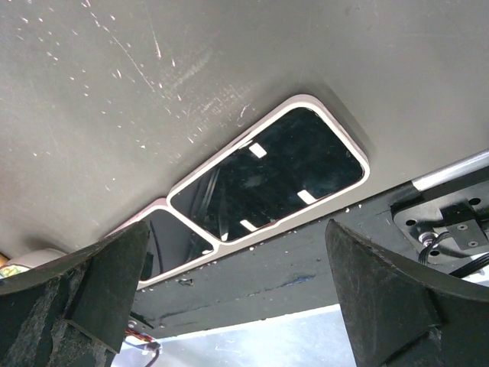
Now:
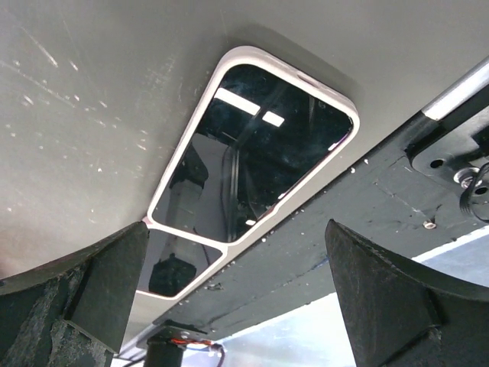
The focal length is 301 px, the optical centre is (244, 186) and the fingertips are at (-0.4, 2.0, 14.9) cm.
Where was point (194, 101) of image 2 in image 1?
[252, 119]
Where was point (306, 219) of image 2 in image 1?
[295, 240]
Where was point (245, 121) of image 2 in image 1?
[287, 147]
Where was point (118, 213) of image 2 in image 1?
[136, 189]
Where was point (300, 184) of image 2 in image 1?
[306, 209]
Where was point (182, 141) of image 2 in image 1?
[232, 146]
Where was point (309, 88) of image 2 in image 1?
[345, 140]
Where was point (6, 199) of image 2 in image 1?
[39, 144]
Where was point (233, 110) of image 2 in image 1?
[283, 136]
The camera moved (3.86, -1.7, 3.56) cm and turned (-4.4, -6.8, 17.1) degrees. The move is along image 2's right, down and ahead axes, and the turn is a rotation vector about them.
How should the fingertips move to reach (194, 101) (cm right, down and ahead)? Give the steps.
Match in image 1: (252, 119)
Lens distortion: small
With the camera's turn undone = (252, 119) rotated by (4.4, 6.8, -17.1) degrees = (264, 89)
Parallax in x = 264 - 194 = 70 px
Pixels from centre = 264 - 244 = 20 px
Depth = (focal length * move right - pixels from centre * move ahead) / parallax = (301 * 3.86 - 20 * 3.56) / 70 = (1161.86 - 71.2) / 70 = 1090.66 / 70 = 15.6 cm
Right of the camera = (x - centre x) * depth / focal length = (194 - 244) * 15.6 / 301 = -2.6 cm
Down from the camera = (y - centre y) * depth / focal length = (101 - 186) * 15.6 / 301 = -4.4 cm
Offset = (right, down, depth) - fingertips = (-2.6, -4.4, 15.6) - (-0.4, 2.0, 14.9) = (-2.2, -6.4, 0.7) cm
Between the fingers? no
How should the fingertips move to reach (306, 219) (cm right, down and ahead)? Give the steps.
Match in image 1: (295, 240)
Lens distortion: small
With the camera's turn undone = (295, 240) rotated by (4.4, 6.8, -17.1) degrees = (342, 195)
Parallax in x = 342 - 306 = 36 px
Pixels from centre = 342 - 244 = 98 px
Depth = (focal length * move right - pixels from centre * move ahead) / parallax = (301 * 3.86 - 98 * 3.56) / 36 = (1161.86 - 348.88) / 36 = 812.98 / 36 = 22.6 cm
Right of the camera = (x - centre x) * depth / focal length = (306 - 244) * 22.6 / 301 = 4.7 cm
Down from the camera = (y - centre y) * depth / focal length = (219 - 186) * 22.6 / 301 = 2.5 cm
Offset = (right, down, depth) - fingertips = (4.7, 2.5, 22.6) - (-0.4, 2.0, 14.9) = (5.1, 0.5, 7.7) cm
Between the fingers? no
